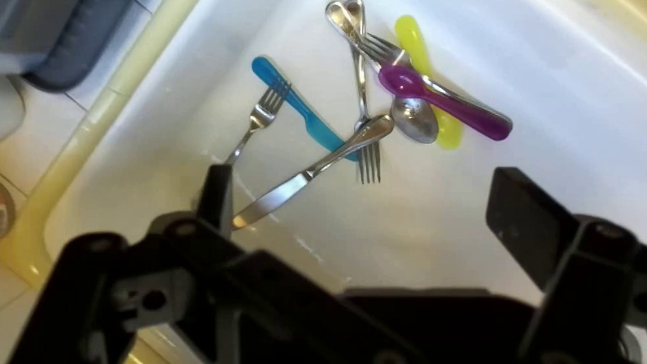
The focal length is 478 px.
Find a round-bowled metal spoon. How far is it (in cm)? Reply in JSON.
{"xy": [416, 119], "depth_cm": 54.0}
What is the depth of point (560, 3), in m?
0.362
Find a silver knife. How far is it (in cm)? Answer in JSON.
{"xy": [306, 179], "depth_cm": 58.4}
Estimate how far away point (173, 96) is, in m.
0.514
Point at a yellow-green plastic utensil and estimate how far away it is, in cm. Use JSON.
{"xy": [413, 41], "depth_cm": 53.4}
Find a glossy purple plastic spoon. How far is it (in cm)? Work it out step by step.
Pixel: (449, 103)
Edge pixels: (380, 71), (510, 130)
Size in the image = √((510 - 380)² + (130 - 71)²) = 143 px
Physical size ≈ 15.6 cm
Distance = focal length · physical size / size in the image = 478 · 15.6 / 143 = 52.1 cm
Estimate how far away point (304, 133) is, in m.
0.579
